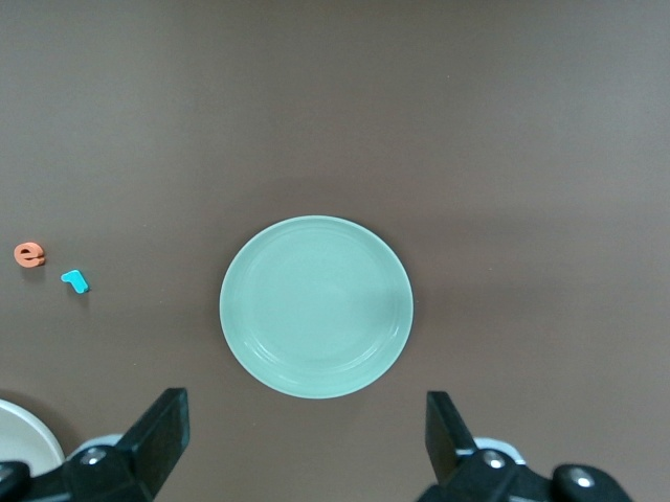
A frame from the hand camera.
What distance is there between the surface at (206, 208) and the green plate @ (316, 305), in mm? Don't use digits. one hundred fifty-five millimetres
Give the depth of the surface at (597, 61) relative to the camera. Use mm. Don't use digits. three hundred eighty-eight millimetres
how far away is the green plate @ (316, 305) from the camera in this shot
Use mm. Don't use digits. four hundred thirty-nine millimetres
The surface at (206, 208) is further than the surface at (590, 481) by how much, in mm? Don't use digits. three hundred twenty-eight millimetres
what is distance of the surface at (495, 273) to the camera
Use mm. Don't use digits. four hundred thirty-four millimetres
